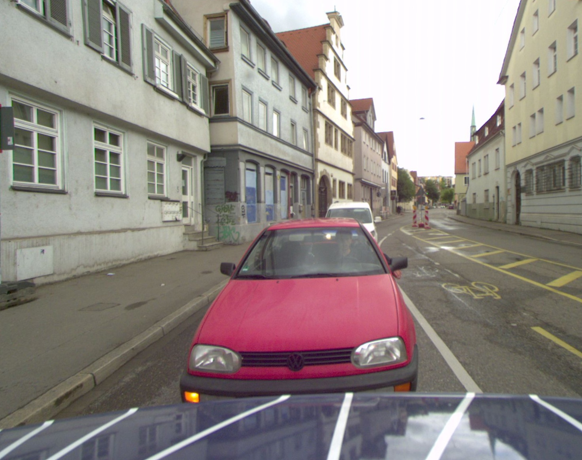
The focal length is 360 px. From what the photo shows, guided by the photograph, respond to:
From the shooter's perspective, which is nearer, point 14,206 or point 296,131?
point 14,206

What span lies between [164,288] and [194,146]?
677 cm

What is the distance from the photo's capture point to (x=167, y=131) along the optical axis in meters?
11.3

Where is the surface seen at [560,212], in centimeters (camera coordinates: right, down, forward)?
(1411, -91, 1670)

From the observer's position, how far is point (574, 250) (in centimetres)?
1160

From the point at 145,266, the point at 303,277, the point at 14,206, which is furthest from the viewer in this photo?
the point at 145,266

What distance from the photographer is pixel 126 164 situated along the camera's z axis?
32.8 ft

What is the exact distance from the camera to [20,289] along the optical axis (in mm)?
7097

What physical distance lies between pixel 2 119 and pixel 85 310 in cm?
304

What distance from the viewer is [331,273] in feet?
13.7

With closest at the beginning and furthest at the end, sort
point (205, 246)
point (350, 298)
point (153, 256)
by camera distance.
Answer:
point (350, 298) < point (153, 256) < point (205, 246)

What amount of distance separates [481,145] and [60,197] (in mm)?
34596

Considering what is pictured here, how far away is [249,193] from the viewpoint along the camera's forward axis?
15827mm

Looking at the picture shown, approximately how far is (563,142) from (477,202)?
66.2ft

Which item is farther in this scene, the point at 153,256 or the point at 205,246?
the point at 205,246

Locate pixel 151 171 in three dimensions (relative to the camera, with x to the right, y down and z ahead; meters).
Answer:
(-3.96, -1.75, 11.38)

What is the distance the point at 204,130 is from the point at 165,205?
359 centimetres

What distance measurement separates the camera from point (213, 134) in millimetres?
14764

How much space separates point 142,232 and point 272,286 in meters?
7.42

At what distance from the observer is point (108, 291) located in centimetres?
767

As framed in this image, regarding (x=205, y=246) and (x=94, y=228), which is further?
(x=205, y=246)

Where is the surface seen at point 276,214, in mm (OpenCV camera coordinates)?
(-551, -770, 18317)

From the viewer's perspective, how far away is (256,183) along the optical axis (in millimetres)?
16365
